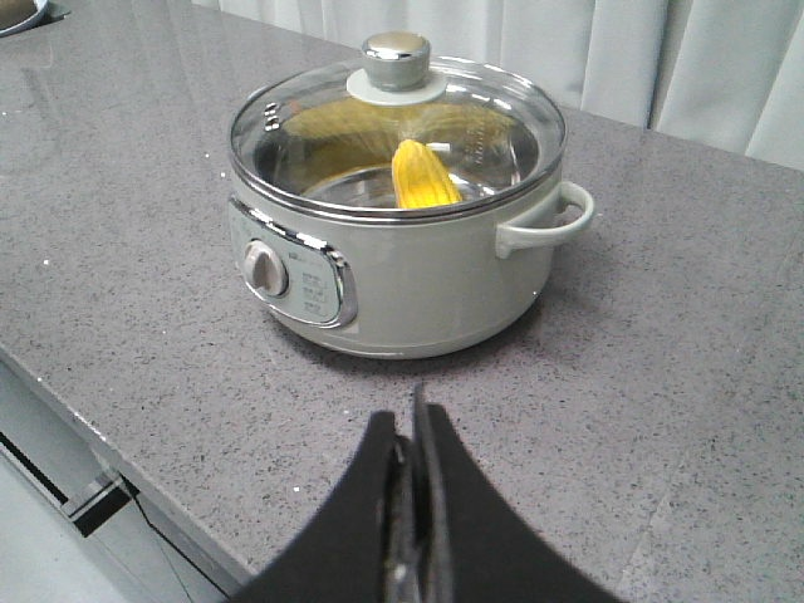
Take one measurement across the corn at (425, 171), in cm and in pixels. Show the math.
True size ≈ 4.4 cm
Edges: (392, 176), (445, 169)
Apparent size = √((445 - 392)² + (176 - 169)²) = 53 px
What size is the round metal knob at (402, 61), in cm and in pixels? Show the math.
True size ≈ 4.3 cm
Edges: (363, 61), (429, 61)
Apparent size = 429 - 363 = 66 px
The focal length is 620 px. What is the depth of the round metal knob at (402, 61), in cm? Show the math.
Distance from the camera = focal length · true size / apparent size = 620 · 4.3 / 66 = 40.4 cm
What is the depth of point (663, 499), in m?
0.369
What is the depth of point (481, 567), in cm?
6.6
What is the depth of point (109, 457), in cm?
41.5
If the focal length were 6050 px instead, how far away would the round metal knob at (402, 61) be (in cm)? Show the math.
Distance from the camera = focal length · true size / apparent size = 6050 · 4.3 / 66 = 394.2 cm
